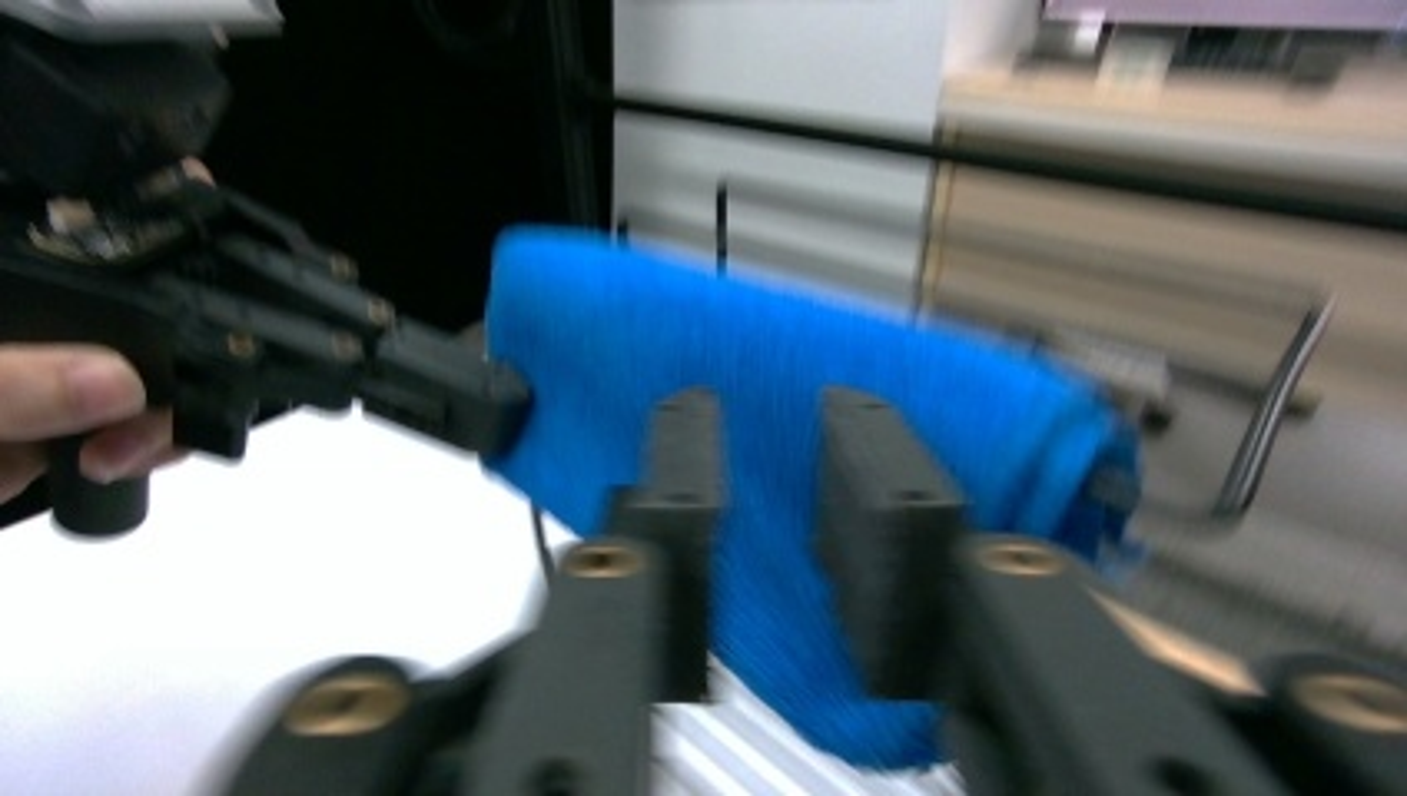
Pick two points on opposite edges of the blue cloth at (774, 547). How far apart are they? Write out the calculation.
Physical size ≈ 8.3 cm
Edge pixels: (740, 680), (837, 304)
Size in pixels = √((837 - 740)² + (680 - 304)²) = 388 px
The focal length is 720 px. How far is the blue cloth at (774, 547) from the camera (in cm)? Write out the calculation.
Distance = focal length × physical size / size in pixels = 720 × 8.3 / 388 = 15.4 cm
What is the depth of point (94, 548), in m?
0.50
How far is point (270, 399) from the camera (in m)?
0.18
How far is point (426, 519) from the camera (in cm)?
51.3
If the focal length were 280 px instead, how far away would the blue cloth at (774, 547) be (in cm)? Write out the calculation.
Distance = focal length × physical size / size in pixels = 280 × 8.3 / 388 = 6.0 cm
